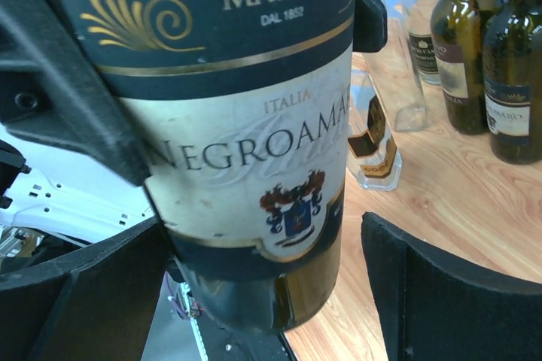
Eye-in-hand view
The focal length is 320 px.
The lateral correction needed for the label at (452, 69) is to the right.
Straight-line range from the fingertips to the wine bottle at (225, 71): 4 in.
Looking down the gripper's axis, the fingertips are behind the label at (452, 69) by 11 in.
